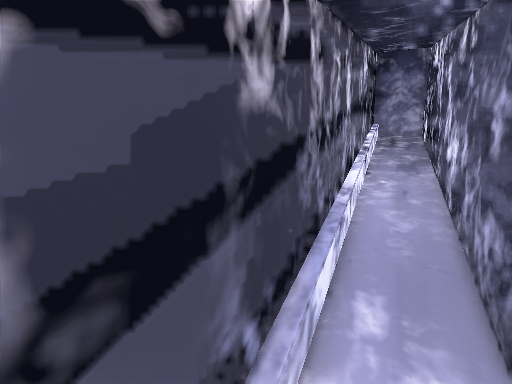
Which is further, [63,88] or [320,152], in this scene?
[320,152]

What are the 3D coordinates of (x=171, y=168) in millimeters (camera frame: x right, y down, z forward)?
(-32, -9, 109)

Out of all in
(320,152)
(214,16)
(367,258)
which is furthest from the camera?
(367,258)

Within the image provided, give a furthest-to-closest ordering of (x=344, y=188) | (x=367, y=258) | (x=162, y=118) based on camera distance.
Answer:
(x=344, y=188) → (x=367, y=258) → (x=162, y=118)

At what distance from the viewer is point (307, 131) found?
0.911 feet

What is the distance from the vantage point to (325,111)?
343 mm

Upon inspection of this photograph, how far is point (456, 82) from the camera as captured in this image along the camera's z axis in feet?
1.685

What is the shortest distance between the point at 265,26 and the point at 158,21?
0.317 feet

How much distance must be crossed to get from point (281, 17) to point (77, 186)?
0.181 m

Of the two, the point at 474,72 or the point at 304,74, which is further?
the point at 474,72

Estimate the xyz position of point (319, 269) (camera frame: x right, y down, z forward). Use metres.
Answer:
(0.063, 0.077, 0.288)

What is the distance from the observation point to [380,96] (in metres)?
1.084

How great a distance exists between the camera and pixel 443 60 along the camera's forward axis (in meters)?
0.685

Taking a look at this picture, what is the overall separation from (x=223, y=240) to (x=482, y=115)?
14.49 inches

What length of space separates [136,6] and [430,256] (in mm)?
413

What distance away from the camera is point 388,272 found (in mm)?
352

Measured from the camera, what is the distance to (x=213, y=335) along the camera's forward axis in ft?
0.479

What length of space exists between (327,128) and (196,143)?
0.271 meters

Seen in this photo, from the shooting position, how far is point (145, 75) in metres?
0.095

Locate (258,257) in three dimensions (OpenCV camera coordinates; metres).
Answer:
(0.002, 0.043, 0.191)

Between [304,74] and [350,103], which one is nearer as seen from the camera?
[304,74]

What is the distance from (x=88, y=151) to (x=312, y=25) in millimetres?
256

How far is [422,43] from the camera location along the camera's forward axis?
83.0 centimetres
